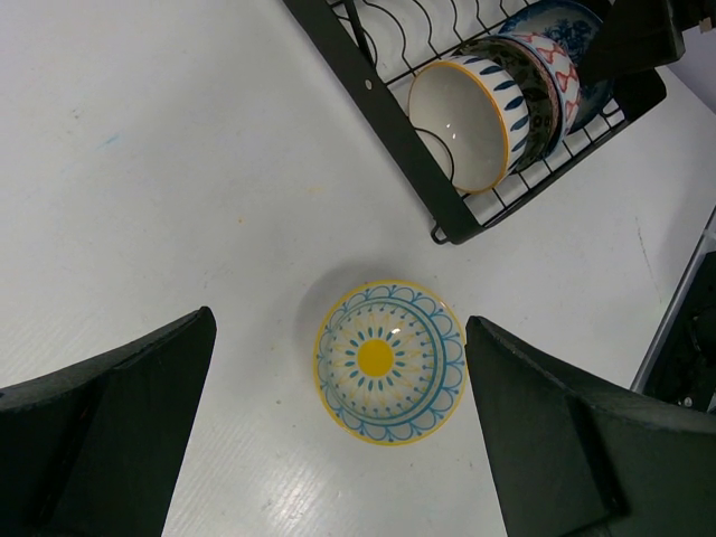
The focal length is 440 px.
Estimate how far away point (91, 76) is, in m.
0.356
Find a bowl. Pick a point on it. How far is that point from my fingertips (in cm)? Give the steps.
Where the fingertips would meet: pixel (339, 323), depth: about 14.9 cm
Bowl: pixel (388, 355), depth: about 37.1 cm
Ahead = object depth - fingertip depth = 37.1 - 14.9 = 22.2 cm
Right of the fingertips: about 3.3 cm
Down from the fingertips: about 5.3 cm
Straight-line distance = sqrt(ahead^2 + right^2 + down^2) = sqrt(22.2^2 + 3.3^2 + 5.3^2) = 23.1 cm
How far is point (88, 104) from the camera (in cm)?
35.1
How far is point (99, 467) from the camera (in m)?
0.084
